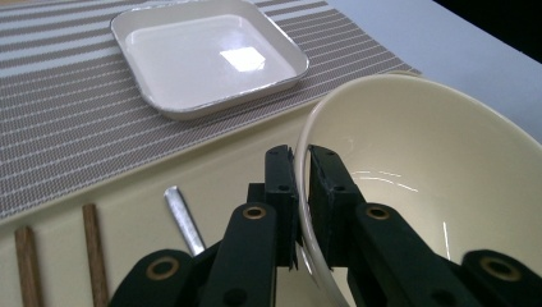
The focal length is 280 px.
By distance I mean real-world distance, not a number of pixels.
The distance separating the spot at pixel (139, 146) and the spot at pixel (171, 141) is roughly 2.2 centimetres.
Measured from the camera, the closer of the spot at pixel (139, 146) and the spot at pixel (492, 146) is the spot at pixel (492, 146).
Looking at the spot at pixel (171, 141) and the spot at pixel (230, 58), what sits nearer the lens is the spot at pixel (171, 141).
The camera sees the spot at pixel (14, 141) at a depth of 18.8 centimetres.
